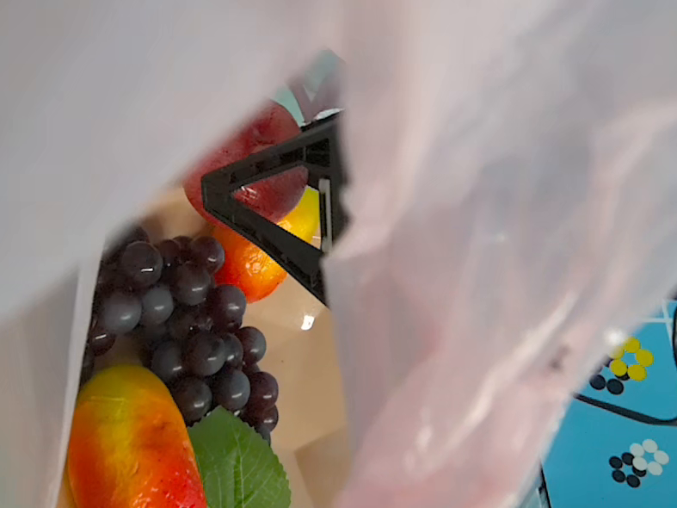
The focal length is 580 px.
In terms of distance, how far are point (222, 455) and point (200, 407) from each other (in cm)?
2.2

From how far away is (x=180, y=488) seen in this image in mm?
217

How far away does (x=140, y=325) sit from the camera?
0.25 m

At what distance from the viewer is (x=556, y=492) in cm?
76.3

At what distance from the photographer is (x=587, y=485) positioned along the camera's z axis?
2.433 ft

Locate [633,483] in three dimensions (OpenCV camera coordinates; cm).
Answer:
(33.5, 24.4, 71.6)

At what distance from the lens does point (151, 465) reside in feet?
0.70

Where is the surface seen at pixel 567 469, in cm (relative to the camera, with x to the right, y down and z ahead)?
(27.5, 24.3, 75.2)

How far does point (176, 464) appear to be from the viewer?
0.723 feet

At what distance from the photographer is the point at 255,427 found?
28.9 cm

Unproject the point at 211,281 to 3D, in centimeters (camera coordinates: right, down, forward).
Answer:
(-6.2, 1.1, 27.5)

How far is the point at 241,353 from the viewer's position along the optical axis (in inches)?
11.22

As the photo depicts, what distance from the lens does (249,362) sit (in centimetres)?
29.8
